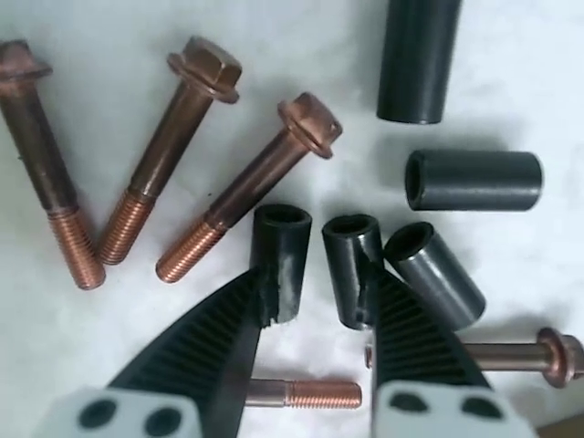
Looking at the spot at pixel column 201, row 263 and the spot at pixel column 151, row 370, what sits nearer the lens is the spot at pixel column 151, row 370.
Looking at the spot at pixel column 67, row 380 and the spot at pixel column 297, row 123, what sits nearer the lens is the spot at pixel column 297, row 123.
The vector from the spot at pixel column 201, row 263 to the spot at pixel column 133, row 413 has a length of 5.7 centimetres.
